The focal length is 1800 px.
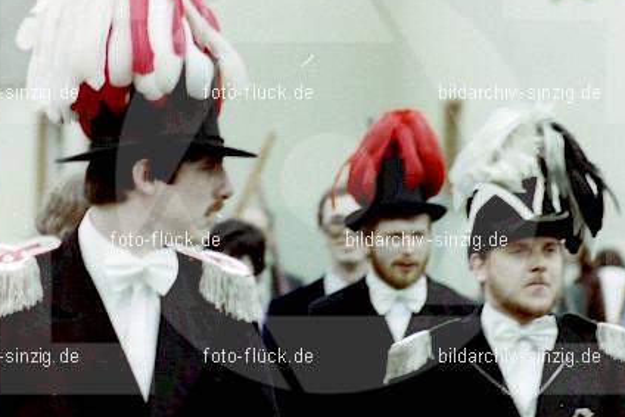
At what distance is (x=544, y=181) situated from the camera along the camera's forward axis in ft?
15.4

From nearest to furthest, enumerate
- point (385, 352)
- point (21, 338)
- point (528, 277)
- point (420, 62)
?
point (21, 338)
point (528, 277)
point (385, 352)
point (420, 62)

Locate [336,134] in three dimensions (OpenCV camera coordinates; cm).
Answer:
(16, -47, 1159)

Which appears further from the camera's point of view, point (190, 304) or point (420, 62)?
point (420, 62)

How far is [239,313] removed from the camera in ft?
12.1

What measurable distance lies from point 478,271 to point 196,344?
4.19 ft

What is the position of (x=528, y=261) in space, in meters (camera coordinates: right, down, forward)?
(0.55, 0.13, 4.54)

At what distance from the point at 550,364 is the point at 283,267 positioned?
4.98 metres

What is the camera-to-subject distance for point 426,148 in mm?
6235

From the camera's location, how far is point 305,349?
244 inches

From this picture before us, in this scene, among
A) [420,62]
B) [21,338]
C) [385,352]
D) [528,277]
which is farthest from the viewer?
[420,62]

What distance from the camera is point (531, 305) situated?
4522 mm

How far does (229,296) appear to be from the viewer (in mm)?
3676

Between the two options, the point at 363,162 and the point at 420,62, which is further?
the point at 420,62

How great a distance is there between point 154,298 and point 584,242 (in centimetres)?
160

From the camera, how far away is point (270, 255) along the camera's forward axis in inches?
332

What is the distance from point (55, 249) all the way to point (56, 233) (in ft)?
7.09

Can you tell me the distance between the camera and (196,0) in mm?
3745

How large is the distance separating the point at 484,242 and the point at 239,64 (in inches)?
44.8

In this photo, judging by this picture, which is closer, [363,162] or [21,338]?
[21,338]

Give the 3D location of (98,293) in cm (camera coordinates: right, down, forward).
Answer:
(-43, 17, 357)

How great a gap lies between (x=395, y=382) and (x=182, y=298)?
133cm

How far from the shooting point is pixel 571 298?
9011 millimetres
